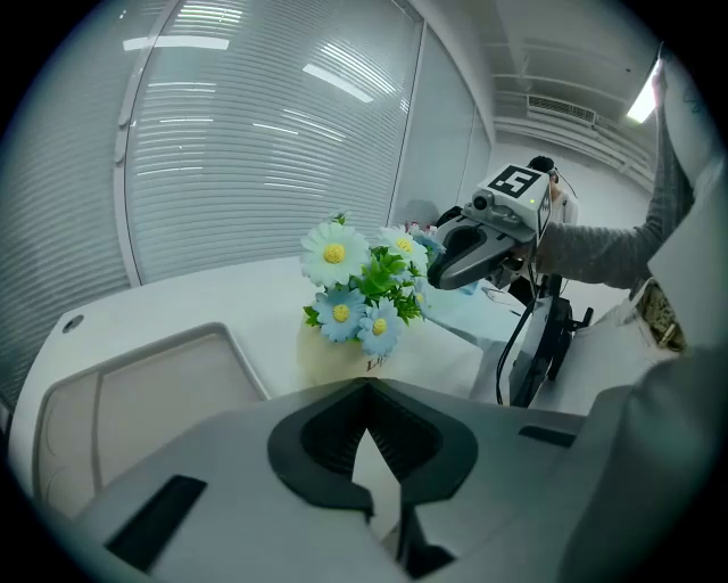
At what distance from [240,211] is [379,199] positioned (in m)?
0.651

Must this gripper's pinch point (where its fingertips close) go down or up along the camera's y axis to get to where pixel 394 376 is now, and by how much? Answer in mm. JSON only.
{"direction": "down", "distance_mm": 60}

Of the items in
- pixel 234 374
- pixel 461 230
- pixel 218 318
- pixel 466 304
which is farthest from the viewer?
pixel 466 304

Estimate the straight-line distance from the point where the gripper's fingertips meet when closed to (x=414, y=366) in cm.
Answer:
16.0

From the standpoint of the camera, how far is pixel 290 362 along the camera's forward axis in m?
0.207

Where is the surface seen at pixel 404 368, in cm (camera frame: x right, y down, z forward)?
(5.8, 11.0, 23.6)

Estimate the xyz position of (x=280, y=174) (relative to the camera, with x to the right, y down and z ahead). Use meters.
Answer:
(-0.283, -0.400, 0.477)

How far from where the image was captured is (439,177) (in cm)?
113.1

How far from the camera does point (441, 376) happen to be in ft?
0.755

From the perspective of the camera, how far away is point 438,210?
132.4cm

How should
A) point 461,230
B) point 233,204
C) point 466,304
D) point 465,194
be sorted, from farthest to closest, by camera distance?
point 465,194 → point 466,304 → point 233,204 → point 461,230

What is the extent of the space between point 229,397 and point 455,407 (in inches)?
7.85

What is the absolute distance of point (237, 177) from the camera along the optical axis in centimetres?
39.1

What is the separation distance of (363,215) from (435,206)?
80.5 centimetres

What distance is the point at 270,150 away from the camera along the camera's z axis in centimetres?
41.5

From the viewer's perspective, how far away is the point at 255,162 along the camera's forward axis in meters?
0.405

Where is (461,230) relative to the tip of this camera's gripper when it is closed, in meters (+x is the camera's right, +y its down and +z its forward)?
(0.114, -0.133, 0.083)

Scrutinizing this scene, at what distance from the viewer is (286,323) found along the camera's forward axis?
0.881ft

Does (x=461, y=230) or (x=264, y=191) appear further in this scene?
(x=264, y=191)

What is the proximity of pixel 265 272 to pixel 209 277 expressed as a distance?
14.6 centimetres

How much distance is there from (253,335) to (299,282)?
0.197 m

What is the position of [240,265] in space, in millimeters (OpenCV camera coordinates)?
(-361, -80, 435)

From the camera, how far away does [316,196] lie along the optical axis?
60.8cm

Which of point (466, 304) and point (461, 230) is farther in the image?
point (466, 304)

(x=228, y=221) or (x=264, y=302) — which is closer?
(x=264, y=302)

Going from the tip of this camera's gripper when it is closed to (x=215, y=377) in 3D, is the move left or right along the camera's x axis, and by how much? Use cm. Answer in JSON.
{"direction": "left", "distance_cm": 17.6}

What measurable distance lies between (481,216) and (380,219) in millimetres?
794
